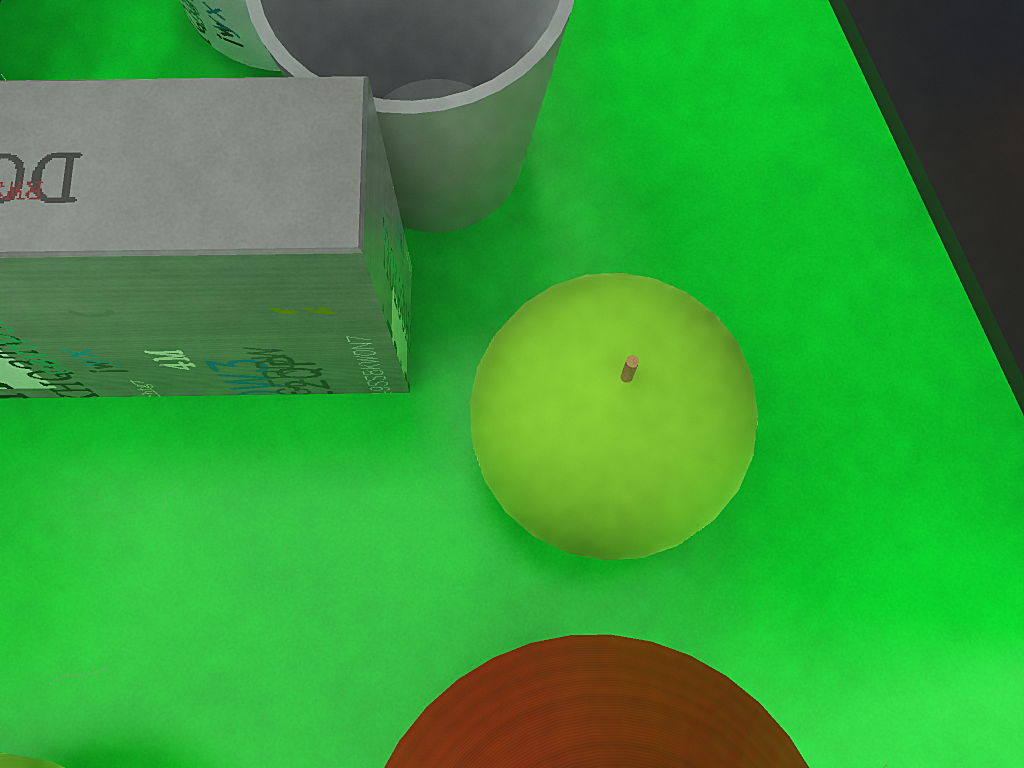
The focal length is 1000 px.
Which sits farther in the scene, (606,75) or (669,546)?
(606,75)

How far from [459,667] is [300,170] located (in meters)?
0.128

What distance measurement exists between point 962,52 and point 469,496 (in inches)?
7.50

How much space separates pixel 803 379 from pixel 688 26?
113mm

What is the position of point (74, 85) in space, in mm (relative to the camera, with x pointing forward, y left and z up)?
(187, 82, 56)

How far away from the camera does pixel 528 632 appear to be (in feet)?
0.809

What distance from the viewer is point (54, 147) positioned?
0.184 metres

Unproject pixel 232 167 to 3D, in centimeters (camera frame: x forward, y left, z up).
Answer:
(18.3, 5.1, 4.0)

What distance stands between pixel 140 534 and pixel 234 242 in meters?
0.108

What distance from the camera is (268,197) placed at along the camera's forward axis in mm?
181

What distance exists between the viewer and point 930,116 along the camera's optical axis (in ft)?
0.922

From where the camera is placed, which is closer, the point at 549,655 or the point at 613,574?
the point at 549,655

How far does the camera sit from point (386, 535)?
0.254 m

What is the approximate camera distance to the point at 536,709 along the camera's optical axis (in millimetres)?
123

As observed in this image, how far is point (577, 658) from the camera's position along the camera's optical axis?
13.2 centimetres

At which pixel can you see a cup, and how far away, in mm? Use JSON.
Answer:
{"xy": [431, 58], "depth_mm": 280}

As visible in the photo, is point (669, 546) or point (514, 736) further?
point (669, 546)

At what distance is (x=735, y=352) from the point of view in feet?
0.710
